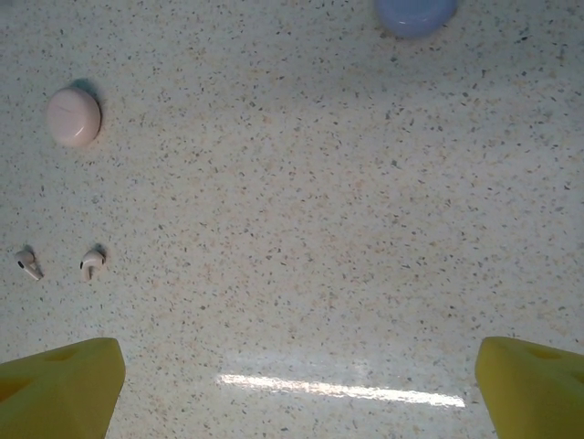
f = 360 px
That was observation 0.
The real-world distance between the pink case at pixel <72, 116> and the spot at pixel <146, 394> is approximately 0.242 meters.
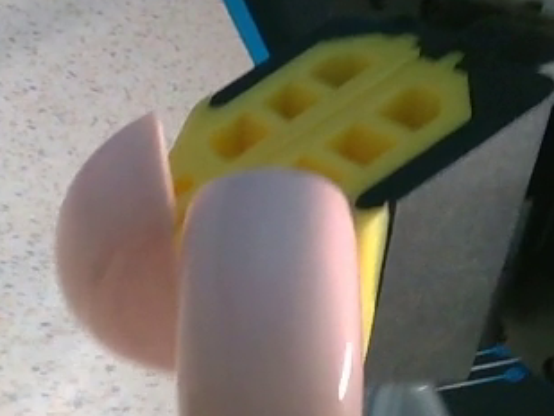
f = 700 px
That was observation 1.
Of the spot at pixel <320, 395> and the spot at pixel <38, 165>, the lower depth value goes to the spot at pixel <320, 395>.
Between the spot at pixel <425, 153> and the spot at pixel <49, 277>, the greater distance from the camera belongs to the spot at pixel <49, 277>.
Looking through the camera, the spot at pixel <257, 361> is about 0.067 meters away.
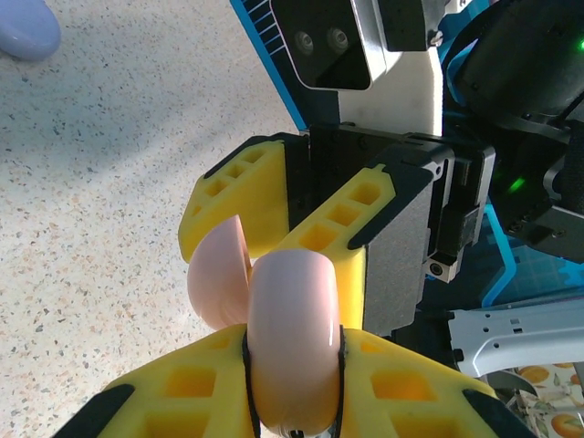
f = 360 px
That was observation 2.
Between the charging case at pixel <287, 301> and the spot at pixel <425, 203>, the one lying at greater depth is the spot at pixel <425, 203>.
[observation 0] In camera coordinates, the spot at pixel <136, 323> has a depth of 0.305 meters.
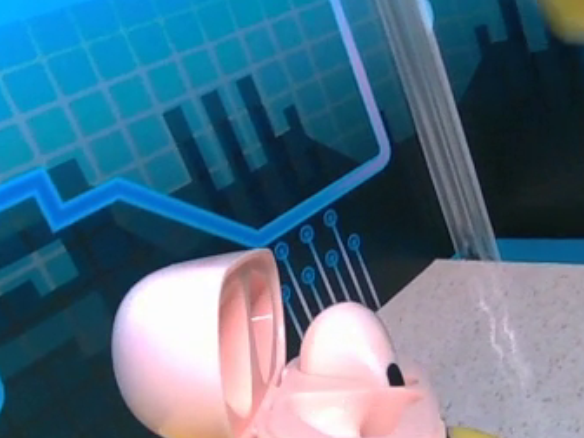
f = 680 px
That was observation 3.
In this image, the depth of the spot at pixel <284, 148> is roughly 0.690 meters.
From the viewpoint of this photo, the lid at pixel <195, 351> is 0.069 meters away.
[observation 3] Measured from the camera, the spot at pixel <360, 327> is 0.087 meters away.
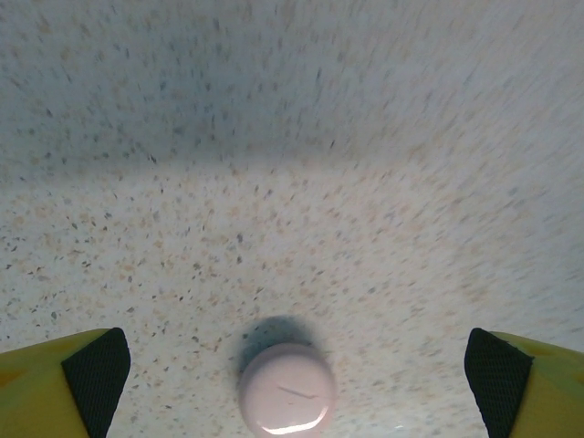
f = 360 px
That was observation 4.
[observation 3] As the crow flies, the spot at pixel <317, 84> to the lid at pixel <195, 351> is 0.668 meters.
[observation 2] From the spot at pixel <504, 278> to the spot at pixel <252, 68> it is 0.609 meters.
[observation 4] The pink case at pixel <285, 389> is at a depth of 0.171 meters.
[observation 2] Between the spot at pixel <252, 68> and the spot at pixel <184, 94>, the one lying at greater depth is the spot at pixel <252, 68>.
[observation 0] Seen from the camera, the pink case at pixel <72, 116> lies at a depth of 0.292 meters.
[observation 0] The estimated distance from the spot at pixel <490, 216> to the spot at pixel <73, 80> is 0.354 meters.
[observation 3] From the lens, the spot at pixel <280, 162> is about 0.686 meters away.
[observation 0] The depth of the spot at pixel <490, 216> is 0.219 meters.
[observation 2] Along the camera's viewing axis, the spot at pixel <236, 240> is 0.101 meters out.
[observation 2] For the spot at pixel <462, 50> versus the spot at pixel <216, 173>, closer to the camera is the spot at pixel <216, 173>.
